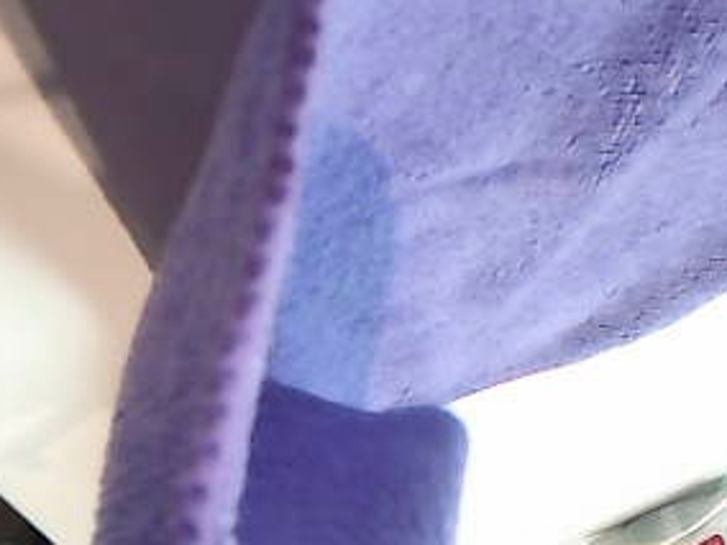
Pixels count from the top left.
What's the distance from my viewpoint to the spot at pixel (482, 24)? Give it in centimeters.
22 cm
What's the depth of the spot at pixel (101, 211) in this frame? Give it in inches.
9 in
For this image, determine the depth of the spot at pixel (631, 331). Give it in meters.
0.37 m
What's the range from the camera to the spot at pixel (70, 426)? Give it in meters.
0.30 m
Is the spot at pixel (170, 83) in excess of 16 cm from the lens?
Yep
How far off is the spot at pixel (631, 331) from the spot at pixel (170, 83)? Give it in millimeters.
217 mm
